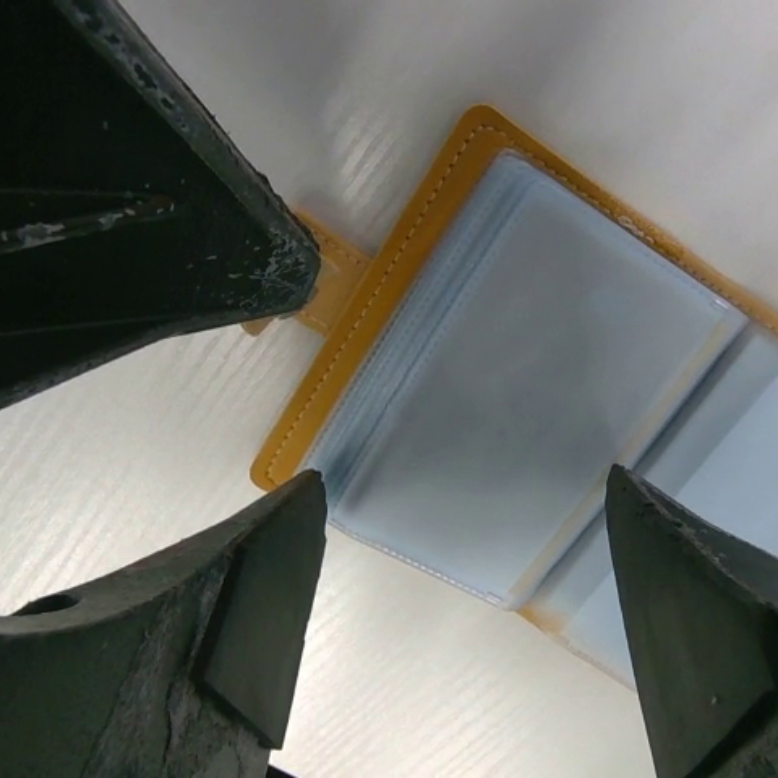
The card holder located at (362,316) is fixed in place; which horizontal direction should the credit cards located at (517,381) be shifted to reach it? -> left
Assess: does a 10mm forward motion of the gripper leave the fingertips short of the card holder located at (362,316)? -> Yes.
